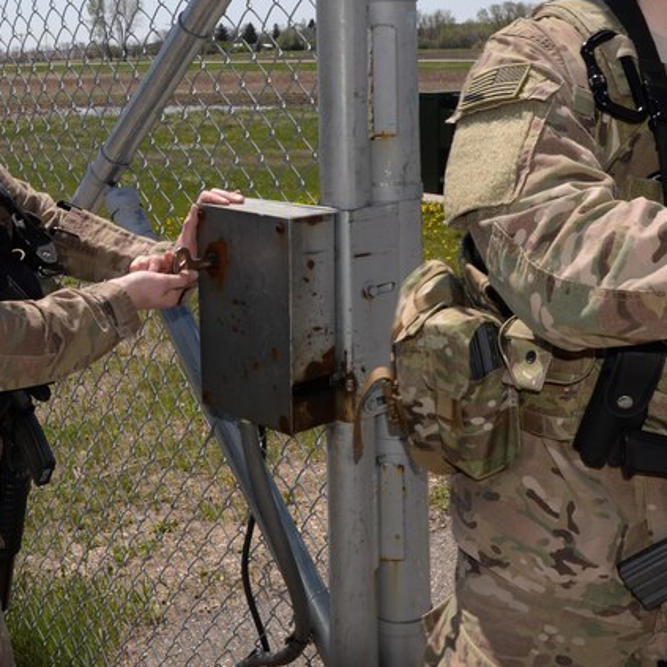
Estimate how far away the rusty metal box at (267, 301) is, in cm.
201.2
